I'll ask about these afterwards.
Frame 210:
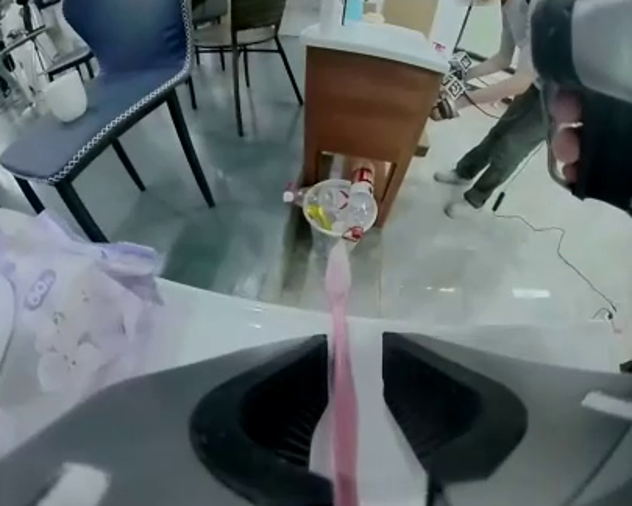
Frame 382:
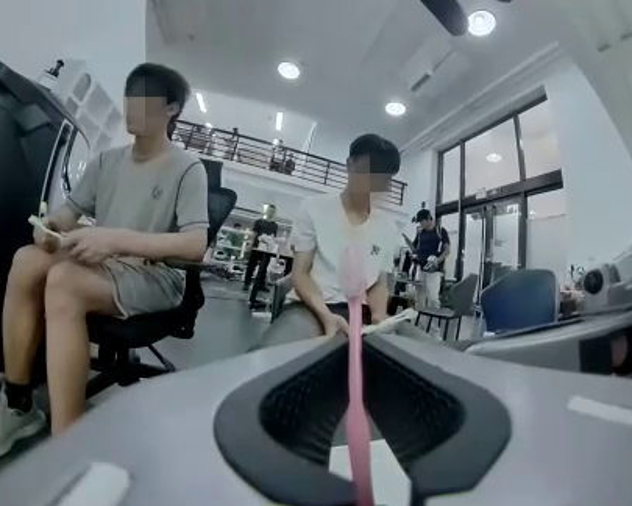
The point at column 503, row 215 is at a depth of 148.5 inches.
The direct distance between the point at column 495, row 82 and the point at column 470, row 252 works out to 149.5 inches.
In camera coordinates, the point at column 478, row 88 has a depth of 143.6 inches.
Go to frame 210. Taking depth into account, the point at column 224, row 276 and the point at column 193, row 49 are 23.6 inches apart.
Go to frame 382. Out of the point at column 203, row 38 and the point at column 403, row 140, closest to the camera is the point at column 203, row 38.
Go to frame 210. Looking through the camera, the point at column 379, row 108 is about 23.7 inches away.
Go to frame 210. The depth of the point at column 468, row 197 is 45.3 inches.
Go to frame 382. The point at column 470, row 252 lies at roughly 179.2 inches from the camera.
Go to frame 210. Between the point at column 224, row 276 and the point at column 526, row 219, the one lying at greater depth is the point at column 526, row 219.
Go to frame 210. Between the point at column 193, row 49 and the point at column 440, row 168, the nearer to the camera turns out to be the point at column 193, row 49.
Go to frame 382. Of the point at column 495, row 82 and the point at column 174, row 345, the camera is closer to the point at column 174, row 345.
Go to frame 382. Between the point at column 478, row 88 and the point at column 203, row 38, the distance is 262.9 inches.
